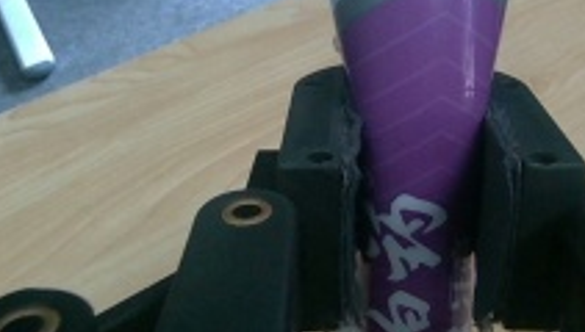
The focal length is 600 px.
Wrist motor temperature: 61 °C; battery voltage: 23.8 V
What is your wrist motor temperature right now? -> My wrist motor temperature is 61 °C.
Find the distance between the spot at (76, 233) and the camera. -> Roughly 34.5 centimeters.
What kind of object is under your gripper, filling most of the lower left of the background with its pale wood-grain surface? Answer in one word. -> Table
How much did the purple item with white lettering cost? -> I can't tell its price from the photo.
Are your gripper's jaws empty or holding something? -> Holding something
